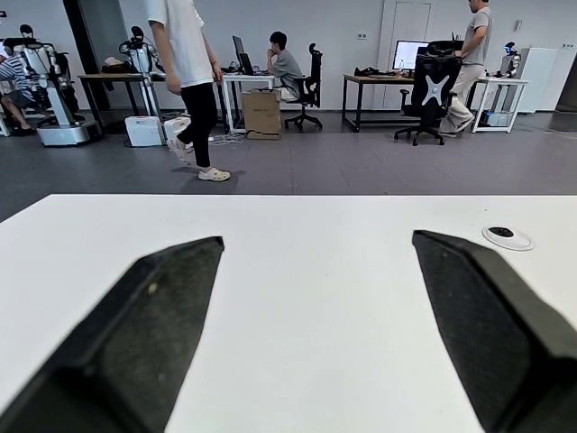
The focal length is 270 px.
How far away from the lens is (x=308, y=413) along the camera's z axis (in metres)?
0.198

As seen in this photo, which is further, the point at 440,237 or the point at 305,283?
the point at 305,283

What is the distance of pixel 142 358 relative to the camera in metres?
0.057

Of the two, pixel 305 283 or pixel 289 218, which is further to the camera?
pixel 289 218

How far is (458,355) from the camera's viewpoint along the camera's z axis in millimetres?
70

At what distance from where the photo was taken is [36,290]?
30.2 cm

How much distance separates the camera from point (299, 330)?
0.847 feet

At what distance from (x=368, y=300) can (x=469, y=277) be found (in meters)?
0.239

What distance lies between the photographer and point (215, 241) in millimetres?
94

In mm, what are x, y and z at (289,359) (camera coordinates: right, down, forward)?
(-7, 109, 232)

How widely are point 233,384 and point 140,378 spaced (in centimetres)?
18.2

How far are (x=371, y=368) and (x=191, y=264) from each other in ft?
0.667

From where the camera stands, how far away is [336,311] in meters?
0.278

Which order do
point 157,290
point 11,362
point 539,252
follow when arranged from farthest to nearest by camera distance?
point 539,252 → point 11,362 → point 157,290

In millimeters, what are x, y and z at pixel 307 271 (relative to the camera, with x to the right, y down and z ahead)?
(12, 49, 332)

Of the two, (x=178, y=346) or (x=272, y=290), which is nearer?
(x=178, y=346)

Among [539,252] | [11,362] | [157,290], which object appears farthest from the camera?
[539,252]

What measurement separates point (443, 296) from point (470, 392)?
0.023 metres

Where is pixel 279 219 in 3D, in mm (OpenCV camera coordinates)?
(-30, -18, 431)

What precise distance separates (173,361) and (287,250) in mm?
297

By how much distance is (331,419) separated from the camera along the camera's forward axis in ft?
0.640

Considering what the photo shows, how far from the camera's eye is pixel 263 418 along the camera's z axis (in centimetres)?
19.4
